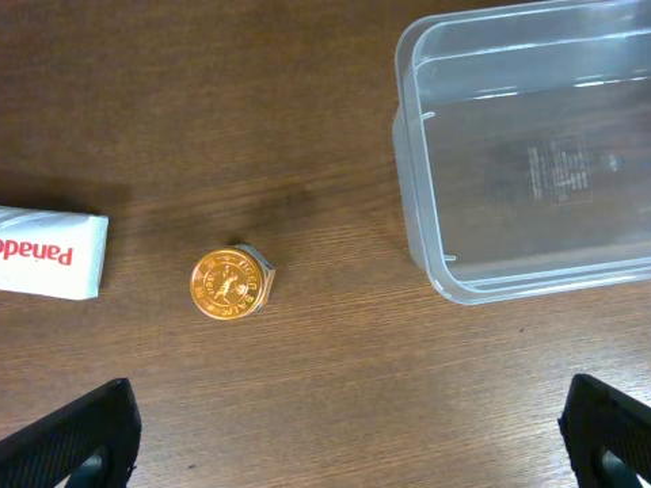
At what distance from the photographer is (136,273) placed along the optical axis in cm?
29.5

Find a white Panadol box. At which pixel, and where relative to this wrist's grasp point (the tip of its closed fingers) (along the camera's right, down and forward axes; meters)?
(8, 250), offset (-0.188, -0.030, 0.170)

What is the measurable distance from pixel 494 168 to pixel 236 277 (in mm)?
184

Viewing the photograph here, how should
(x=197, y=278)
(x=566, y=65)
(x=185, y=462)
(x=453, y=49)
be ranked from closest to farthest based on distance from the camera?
(x=453, y=49)
(x=197, y=278)
(x=566, y=65)
(x=185, y=462)

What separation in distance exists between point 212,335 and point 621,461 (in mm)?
254

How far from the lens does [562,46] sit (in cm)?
23.2

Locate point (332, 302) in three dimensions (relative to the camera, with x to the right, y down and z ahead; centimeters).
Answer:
(0.5, 3.9, 29.2)

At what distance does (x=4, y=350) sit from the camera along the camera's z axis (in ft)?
0.967

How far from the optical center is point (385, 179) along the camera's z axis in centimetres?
29.4

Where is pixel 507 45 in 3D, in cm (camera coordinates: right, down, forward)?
(9.5, -10.3, 22.2)

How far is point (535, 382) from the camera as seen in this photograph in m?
0.288

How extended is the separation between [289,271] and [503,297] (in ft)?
0.470

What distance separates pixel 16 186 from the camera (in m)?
0.298

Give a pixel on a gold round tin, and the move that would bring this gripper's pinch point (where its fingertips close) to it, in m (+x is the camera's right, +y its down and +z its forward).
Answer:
(232, 283), offset (-0.055, -0.013, 0.145)

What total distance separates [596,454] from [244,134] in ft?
0.873

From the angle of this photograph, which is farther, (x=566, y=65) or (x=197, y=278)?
(x=566, y=65)

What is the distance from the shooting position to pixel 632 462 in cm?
6.9

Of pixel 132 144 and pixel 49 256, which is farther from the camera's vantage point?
pixel 132 144

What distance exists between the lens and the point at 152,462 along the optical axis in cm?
29.1
